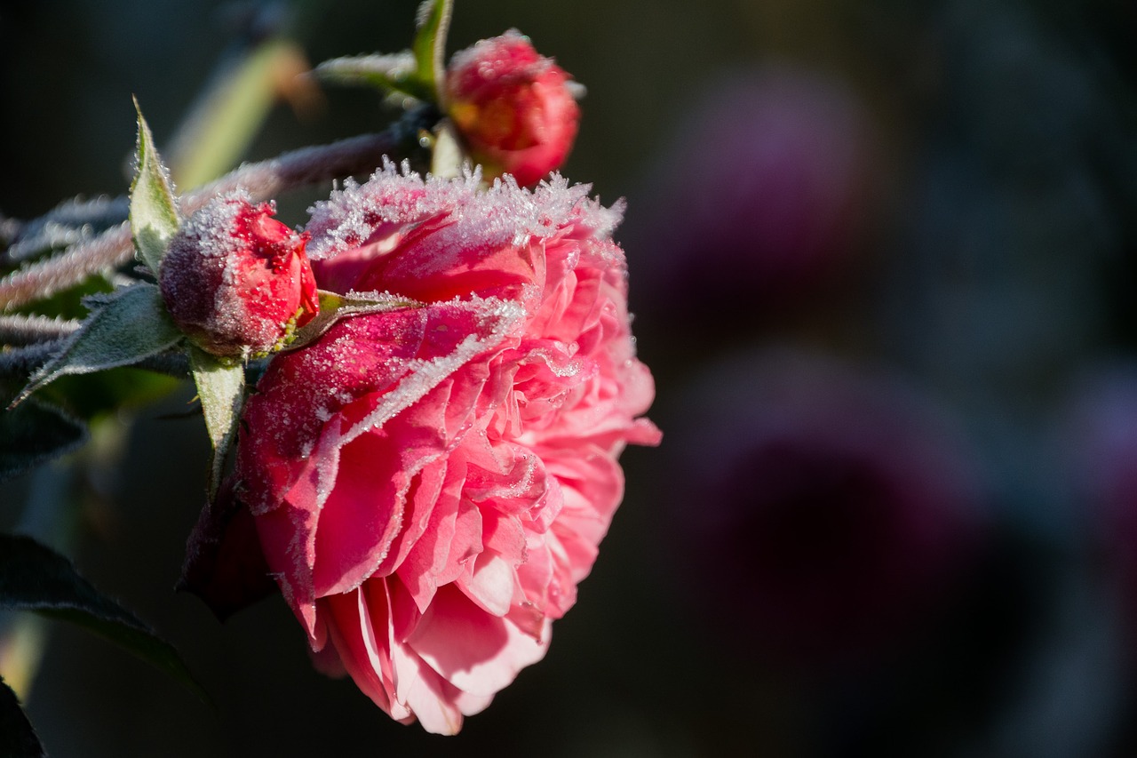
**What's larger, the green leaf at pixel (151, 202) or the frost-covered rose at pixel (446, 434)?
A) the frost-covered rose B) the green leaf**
A) the frost-covered rose

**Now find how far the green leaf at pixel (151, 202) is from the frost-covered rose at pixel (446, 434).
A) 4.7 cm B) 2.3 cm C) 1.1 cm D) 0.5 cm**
A) 4.7 cm

